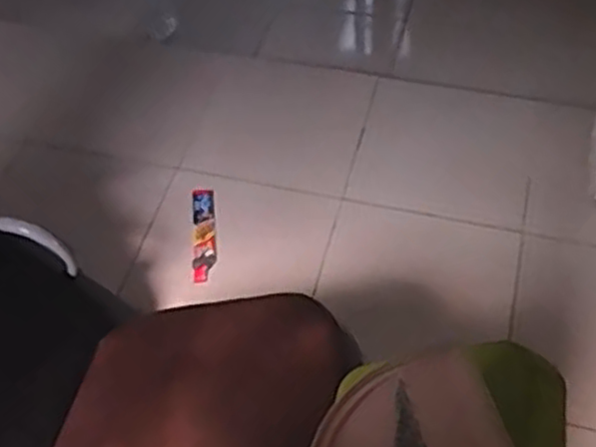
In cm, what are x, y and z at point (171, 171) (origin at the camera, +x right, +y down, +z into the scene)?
(-28.9, -12.0, 165.1)

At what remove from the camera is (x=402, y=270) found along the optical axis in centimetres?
150.6

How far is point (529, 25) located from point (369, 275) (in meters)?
1.221

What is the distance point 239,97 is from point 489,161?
660mm

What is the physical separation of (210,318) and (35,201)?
843 mm

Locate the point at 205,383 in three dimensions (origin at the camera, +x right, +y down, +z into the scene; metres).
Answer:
(-0.124, 0.215, 0.968)

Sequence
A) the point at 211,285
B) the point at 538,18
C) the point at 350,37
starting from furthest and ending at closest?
1. the point at 350,37
2. the point at 538,18
3. the point at 211,285

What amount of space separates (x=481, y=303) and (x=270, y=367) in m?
0.658

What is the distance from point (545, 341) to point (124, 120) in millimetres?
1067

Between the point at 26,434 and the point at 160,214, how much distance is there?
1.874 feet

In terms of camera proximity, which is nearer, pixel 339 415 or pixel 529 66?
pixel 339 415

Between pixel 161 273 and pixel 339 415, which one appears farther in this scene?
pixel 161 273

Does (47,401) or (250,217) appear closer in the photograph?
(47,401)

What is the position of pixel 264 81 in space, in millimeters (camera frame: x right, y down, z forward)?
(-89, -372, 1889)

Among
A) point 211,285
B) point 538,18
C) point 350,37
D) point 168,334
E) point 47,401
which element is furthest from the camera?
point 350,37

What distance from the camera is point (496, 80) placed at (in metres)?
2.357

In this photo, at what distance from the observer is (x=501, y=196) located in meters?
1.562

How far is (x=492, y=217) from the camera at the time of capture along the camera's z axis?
153.8 centimetres

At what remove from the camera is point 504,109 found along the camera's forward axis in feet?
5.286

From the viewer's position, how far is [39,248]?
124.9 cm

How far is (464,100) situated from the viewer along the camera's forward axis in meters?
1.652

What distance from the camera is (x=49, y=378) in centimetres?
121.0

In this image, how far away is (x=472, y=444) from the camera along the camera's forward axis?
0.472m
